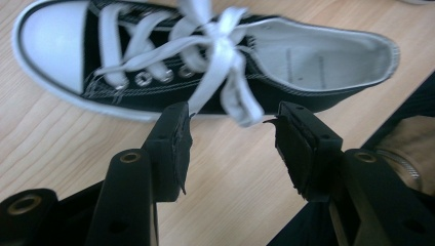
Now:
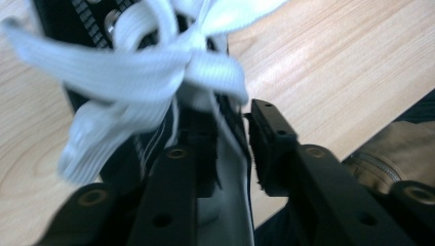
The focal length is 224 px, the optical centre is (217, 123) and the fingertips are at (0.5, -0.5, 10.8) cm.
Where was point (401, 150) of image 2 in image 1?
[414, 142]
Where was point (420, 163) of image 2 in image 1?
[433, 152]
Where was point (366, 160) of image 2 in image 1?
[382, 155]
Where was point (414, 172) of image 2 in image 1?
[428, 160]
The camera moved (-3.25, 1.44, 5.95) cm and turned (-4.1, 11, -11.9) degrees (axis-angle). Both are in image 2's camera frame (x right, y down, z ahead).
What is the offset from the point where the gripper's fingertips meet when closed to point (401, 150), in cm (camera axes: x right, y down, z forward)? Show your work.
In image 1: (414, 142)
Lens distortion: small
Without the rotation = (414, 142) rotated by (4.1, -11, 11.9) degrees = (342, 155)
Parallax in x = 342 − 401 = -59 px
Pixels from centre = 342 − 217 = 125 px
Depth = (focal length × move right − pixels from centre × move ahead) / parallax = (224 × (-3.25) − 125 × 5.95) / (-59) = (-728 − 743.75) / (-59) = -1471.75 / (-59) = 24.9 cm
Right of the camera ≈ 20.7 cm
Down from the camera ≈ 3.0 cm
Offset = (right, down, depth) − fingertips = (20.7, 3.0, 24.9) − (0.5, -0.5, 10.8) = (20.2, 3.5, 14.1) cm
Would the fingertips close on that exact spot? no
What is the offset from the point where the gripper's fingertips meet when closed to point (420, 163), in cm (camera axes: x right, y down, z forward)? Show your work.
In image 1: (433, 152)
Lens distortion: small
Without the rotation = (433, 152) rotated by (4.1, -11, 11.9) degrees = (354, 166)
Parallax in x = 354 − 420 = -66 px
Pixels from centre = 354 − 217 = 137 px
Depth = (focal length × move right − pixels from centre × move ahead) / parallax = (224 × (-3.25) − 137 × 5.95) / (-66) = (-728 − 815.15) / (-66) = -1543.15 / (-66) = 23.4 cm
Right of the camera ≈ 21.4 cm
Down from the camera ≈ 4.3 cm
Offset = (right, down, depth) − fingertips = (21.4, 4.3, 23.4) − (0.5, -0.5, 10.8) = (20.9, 4.8, 12.6) cm
Would the fingertips close on that exact spot? no
